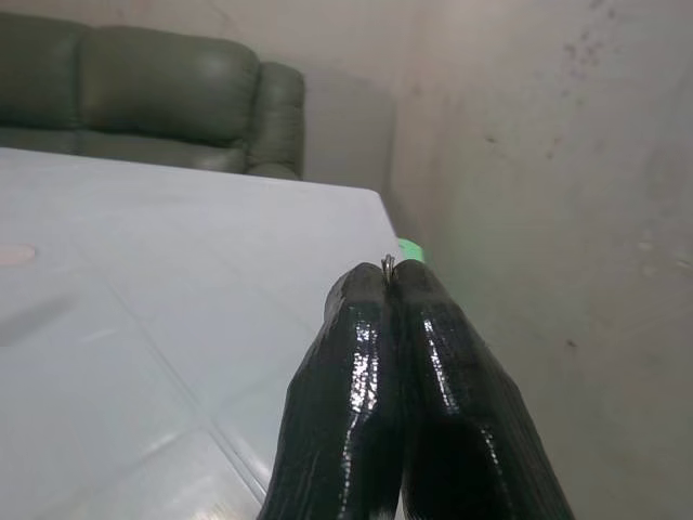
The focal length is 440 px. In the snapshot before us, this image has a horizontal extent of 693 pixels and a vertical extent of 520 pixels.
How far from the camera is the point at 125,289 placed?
1.138ft

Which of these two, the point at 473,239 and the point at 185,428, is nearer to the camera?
the point at 185,428

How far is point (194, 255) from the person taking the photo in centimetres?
42.3

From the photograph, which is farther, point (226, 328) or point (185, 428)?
point (226, 328)

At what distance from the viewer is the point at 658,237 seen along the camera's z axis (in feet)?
1.344

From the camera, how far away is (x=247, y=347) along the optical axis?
29.5cm

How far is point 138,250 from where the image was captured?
0.416 metres

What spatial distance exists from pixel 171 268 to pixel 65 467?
0.711 feet

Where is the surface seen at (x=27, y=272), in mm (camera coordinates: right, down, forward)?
(-255, 16, 353)

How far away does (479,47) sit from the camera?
0.880 meters

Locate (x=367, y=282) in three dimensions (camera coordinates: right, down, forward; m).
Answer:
(0.004, 0.006, 0.086)

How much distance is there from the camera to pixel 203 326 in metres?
0.313

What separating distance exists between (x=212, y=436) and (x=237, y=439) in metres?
0.013

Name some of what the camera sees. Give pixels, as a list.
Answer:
- small metal ring (387, 262)

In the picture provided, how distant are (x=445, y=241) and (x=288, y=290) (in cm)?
63.5

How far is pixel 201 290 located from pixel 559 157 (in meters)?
0.483

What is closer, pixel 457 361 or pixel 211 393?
pixel 457 361

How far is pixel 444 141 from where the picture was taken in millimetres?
1038
